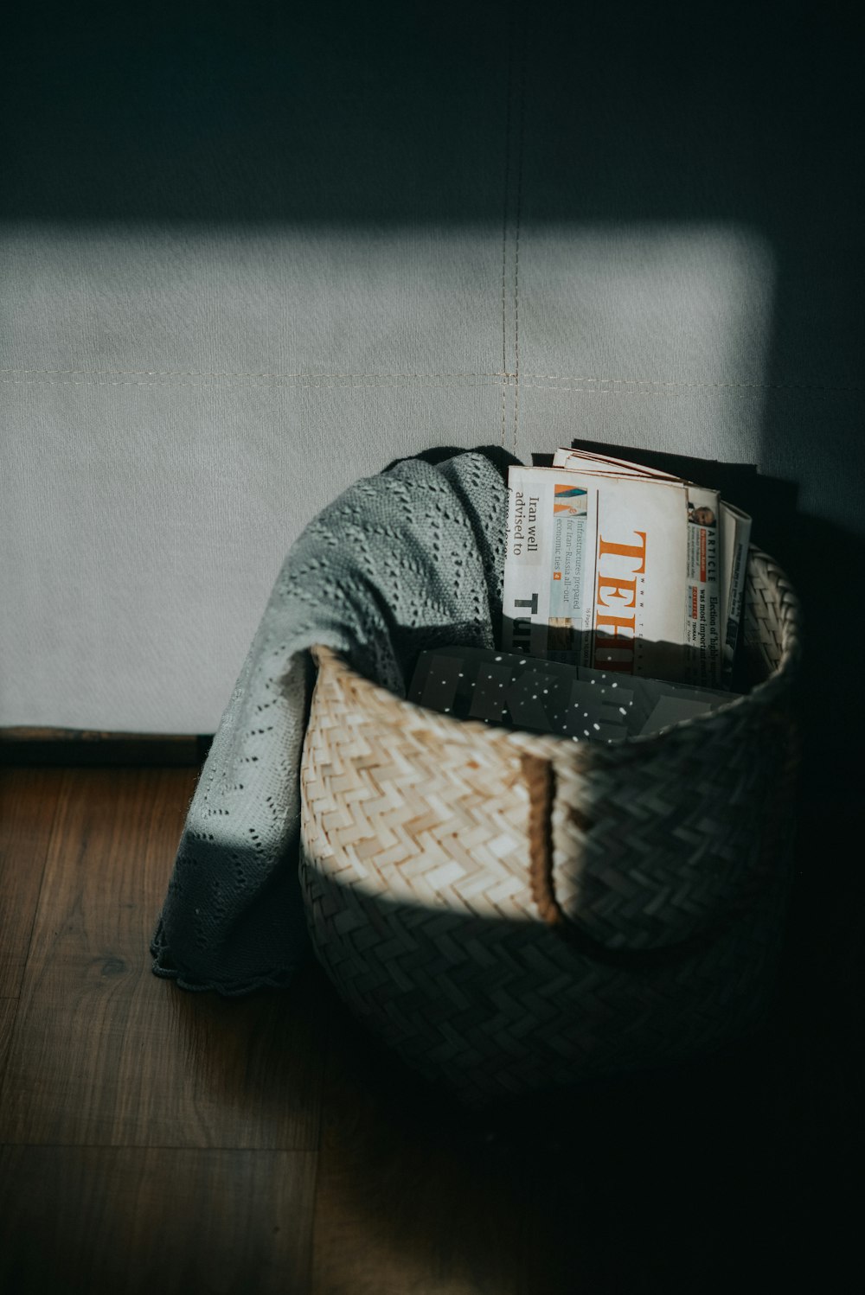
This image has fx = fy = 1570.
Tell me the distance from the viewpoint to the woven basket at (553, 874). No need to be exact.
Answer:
Somewhere near 1.1 metres.
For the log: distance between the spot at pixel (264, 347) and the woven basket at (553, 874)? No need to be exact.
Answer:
Around 0.6 metres.
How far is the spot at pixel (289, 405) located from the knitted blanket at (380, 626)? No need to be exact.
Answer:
About 0.3 metres apart.
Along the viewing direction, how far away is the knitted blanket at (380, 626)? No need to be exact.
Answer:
The knitted blanket at (380, 626) sits about 1.2 metres away.
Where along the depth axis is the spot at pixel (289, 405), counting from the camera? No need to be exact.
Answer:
Roughly 1.4 metres from the viewpoint.
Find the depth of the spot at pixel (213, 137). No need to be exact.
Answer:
That's 1.3 metres.
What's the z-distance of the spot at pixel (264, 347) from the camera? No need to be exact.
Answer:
Around 1.4 metres.
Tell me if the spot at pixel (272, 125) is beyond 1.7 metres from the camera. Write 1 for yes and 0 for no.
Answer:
0
